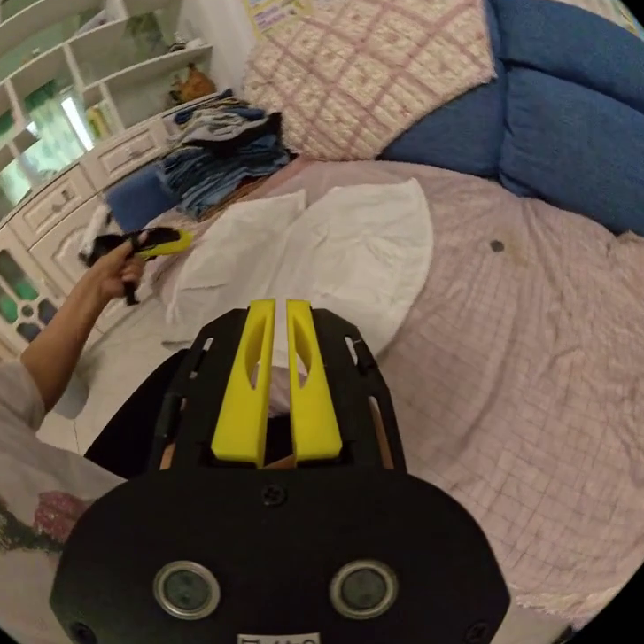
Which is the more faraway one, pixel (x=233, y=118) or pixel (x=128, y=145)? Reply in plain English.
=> Pixel (x=128, y=145) lies farther out.
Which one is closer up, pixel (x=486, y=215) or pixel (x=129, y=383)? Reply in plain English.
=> I'd say pixel (x=486, y=215).
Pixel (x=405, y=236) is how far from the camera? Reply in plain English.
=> Depth: 54.6cm.
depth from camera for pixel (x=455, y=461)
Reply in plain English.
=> 26.3cm.
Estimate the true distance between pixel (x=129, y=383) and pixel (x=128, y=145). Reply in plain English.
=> 154.5cm
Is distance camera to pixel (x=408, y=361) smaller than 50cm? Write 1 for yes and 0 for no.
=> 1
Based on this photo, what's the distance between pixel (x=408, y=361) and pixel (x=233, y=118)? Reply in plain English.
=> Looks like 112.6cm.
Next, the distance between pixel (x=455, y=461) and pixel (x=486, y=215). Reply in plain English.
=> Roughly 58.2cm in a straight line.
